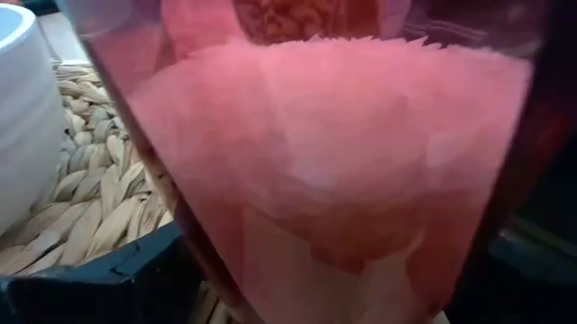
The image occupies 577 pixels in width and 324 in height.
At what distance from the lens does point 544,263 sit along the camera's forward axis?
0.209 feet

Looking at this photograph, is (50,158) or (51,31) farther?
(51,31)

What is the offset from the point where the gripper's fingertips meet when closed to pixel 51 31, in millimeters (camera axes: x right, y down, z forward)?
(-358, -214, 323)

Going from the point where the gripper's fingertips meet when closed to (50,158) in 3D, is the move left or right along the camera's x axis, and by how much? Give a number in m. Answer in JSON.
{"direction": "left", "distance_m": 0.100}

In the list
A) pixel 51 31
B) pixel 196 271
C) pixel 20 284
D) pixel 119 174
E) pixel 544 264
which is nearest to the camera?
pixel 20 284

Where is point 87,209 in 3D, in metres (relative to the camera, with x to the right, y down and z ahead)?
(-0.082, 0.019, 0.120)

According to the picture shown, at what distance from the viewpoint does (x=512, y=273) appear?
0.210ft

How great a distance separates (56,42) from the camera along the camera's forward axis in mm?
388

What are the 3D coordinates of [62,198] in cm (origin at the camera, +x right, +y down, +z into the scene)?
(-9.6, 1.5, 12.5)

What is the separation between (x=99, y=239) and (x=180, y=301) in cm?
5.0

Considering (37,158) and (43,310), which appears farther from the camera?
(37,158)

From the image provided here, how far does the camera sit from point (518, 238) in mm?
113

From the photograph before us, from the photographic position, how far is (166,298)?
0.238ft

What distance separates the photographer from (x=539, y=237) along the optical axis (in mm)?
107

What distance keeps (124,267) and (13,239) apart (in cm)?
8.0

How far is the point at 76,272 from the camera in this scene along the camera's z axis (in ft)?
0.198

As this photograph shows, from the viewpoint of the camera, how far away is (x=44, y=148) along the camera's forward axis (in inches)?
4.19

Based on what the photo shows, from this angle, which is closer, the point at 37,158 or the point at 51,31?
the point at 37,158

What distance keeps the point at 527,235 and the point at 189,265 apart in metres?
0.122

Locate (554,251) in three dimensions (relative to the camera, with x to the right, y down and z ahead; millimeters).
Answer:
(95, 31, 104)

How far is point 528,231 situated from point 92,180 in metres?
0.182

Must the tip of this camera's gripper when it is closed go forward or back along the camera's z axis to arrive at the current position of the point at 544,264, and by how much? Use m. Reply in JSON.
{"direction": "back", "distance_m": 0.045}

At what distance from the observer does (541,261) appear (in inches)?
2.55

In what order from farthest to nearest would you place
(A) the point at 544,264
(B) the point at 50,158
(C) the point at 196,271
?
(B) the point at 50,158
(C) the point at 196,271
(A) the point at 544,264

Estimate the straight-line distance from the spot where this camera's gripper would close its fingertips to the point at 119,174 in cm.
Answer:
9.3

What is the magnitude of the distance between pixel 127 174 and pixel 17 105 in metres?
0.050
